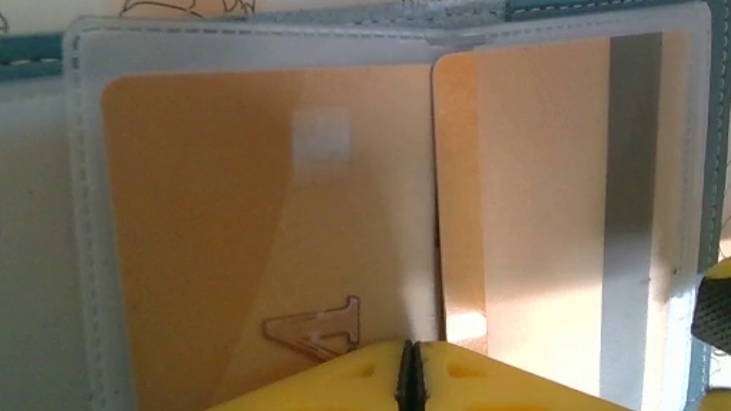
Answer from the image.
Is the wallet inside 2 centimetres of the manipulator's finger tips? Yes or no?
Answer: No.
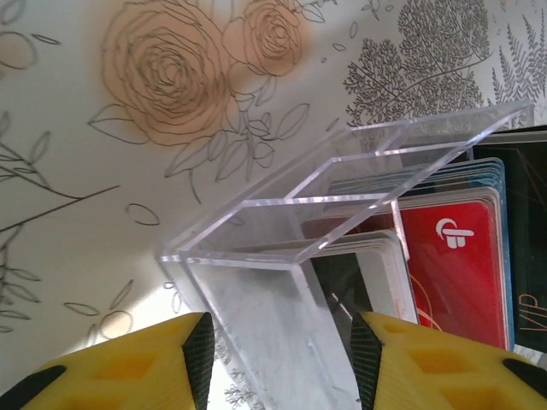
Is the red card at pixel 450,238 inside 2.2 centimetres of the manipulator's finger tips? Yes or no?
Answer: No.
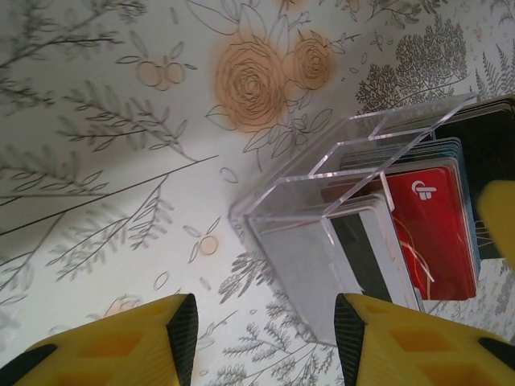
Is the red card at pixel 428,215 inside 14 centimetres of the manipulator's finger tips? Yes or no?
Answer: Yes.
